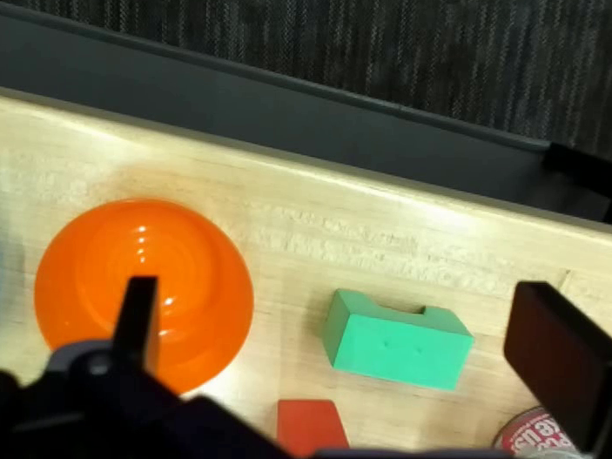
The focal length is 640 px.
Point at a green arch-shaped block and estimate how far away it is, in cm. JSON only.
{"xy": [401, 346], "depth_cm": 36.6}
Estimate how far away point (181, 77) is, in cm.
139.6
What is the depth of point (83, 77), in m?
1.403
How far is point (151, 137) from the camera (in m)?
0.373
